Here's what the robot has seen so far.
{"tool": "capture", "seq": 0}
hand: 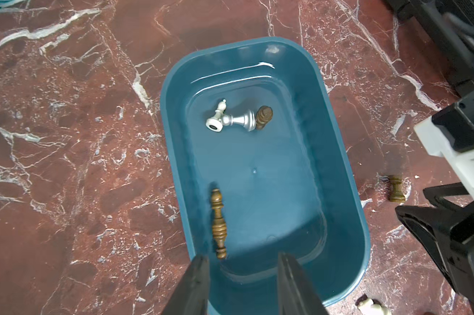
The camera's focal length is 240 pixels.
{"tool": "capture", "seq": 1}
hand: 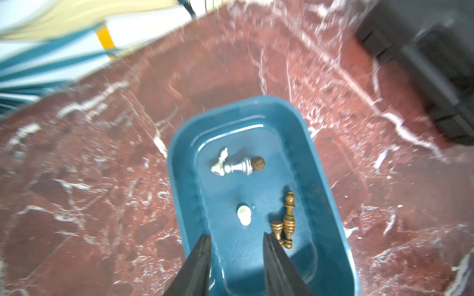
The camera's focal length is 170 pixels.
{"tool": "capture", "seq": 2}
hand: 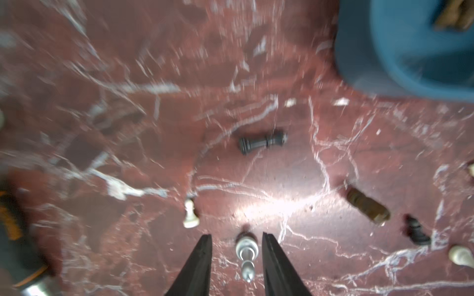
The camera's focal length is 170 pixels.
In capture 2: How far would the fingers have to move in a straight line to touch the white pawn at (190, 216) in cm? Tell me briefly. Roughly 9.4cm.
